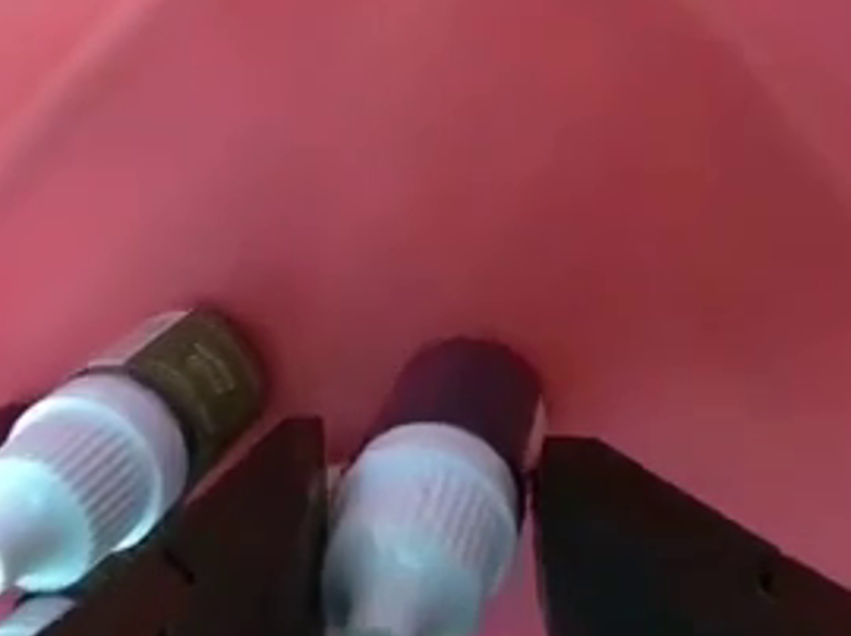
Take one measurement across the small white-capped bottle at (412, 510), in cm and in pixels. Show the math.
True size ≈ 1.8 cm
Opposite edges: (337, 494), (519, 534)
Apparent size = √((519 - 337)² + (534 - 494)²) = 186 px
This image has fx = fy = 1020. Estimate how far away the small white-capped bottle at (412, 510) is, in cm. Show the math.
Depth = focal length × true size / apparent size = 1020 × 1.8 / 186 = 9.9 cm
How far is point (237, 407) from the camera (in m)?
0.125
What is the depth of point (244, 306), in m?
0.131
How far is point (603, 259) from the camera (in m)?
0.119
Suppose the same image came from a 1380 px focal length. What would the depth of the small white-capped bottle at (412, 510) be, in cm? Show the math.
Depth = focal length × true size / apparent size = 1380 × 1.8 / 186 = 13.4 cm
